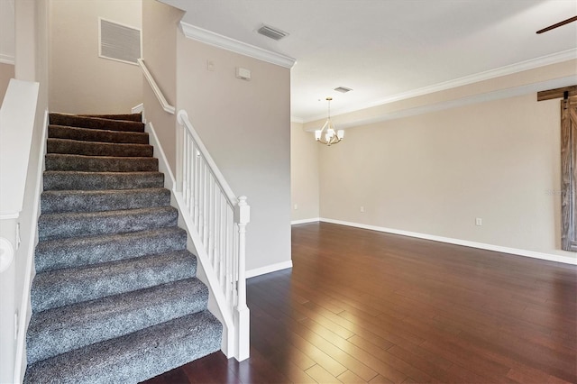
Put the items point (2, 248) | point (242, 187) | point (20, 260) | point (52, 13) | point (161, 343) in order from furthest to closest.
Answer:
1. point (52, 13)
2. point (242, 187)
3. point (161, 343)
4. point (20, 260)
5. point (2, 248)

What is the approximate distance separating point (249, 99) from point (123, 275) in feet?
7.64

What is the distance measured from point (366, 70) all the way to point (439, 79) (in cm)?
130

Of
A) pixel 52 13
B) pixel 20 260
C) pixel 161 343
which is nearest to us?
pixel 20 260

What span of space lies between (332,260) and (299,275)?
0.80 metres

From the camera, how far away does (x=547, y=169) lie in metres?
4.14

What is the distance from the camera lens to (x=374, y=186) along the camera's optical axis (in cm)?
652

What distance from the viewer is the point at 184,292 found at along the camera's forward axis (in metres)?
2.08

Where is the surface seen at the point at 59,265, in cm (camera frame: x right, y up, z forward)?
(-162, -52, 200)

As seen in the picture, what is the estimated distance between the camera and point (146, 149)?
3.38 meters

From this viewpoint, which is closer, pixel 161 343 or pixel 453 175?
pixel 161 343

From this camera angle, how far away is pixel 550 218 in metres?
4.12

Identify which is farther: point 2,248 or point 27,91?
point 27,91

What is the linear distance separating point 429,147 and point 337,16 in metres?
3.67

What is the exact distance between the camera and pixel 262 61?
353cm

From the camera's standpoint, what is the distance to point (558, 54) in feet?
11.7

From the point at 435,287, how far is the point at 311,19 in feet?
10.2

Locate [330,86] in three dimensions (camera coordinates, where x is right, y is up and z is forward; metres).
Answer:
(0.72, 1.80, 4.87)

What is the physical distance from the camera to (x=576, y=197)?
3.89 m

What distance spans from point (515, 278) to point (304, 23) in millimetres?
3784

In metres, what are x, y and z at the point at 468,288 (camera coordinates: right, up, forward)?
(1.96, -1.06, 3.09)

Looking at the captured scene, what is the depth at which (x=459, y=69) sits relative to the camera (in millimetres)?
4062

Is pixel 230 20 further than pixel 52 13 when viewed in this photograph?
No
